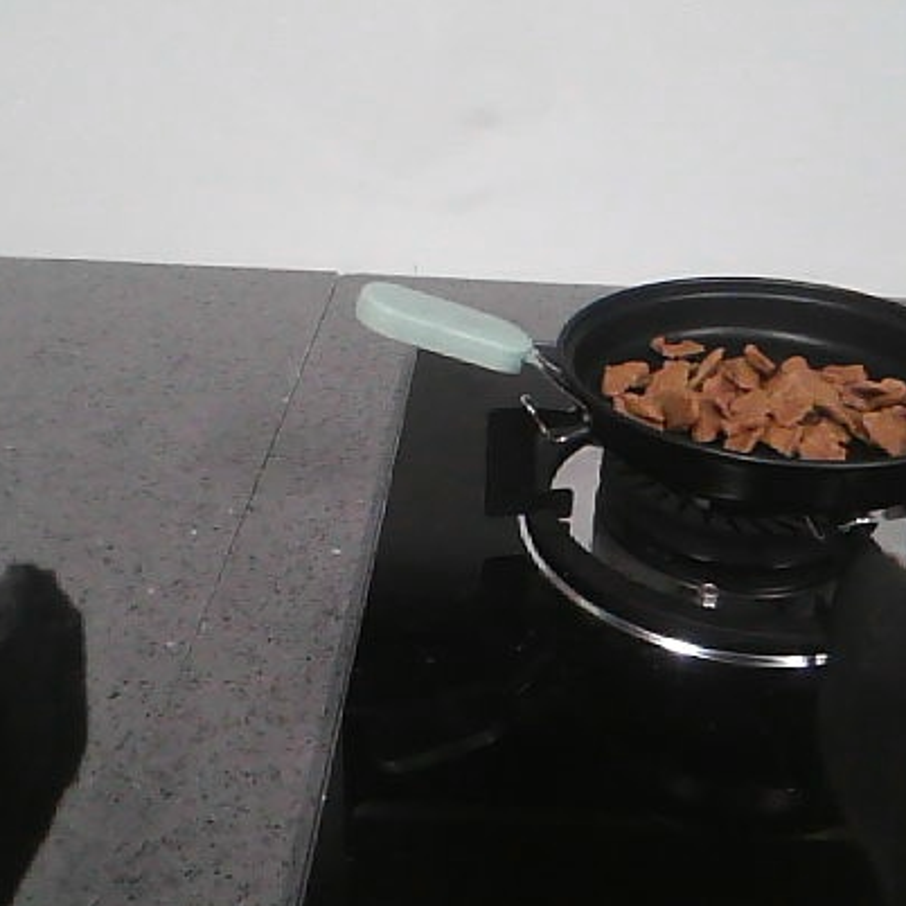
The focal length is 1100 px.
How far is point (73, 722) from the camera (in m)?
0.094
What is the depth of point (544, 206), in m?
0.695
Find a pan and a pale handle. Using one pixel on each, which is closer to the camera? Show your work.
Pan: at (823, 323), depth ~ 49.2 cm
Pale handle: at (431, 323), depth ~ 38.5 cm
Compare the depths: 38.5 < 49.2
Closer: pale handle
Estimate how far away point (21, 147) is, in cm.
68.7
